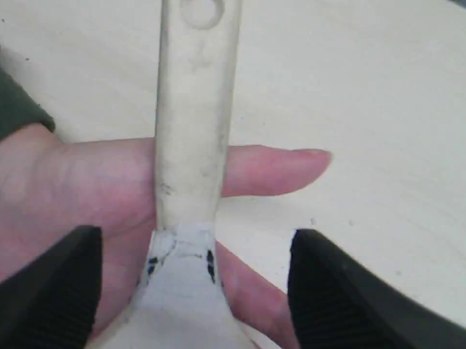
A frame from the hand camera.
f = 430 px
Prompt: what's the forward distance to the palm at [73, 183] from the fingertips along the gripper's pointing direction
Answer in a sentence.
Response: In the gripper's forward direction, the gap from the tips to the palm at [73, 183] measures 2.6 centimeters.

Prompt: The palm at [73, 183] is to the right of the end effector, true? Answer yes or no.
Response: No

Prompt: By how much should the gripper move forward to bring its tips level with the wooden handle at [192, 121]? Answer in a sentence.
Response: The axial distance from the jaws to the wooden handle at [192, 121] is 1.5 centimeters.

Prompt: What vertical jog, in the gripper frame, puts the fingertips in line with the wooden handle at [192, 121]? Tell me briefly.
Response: Shift 3.5 centimeters up.

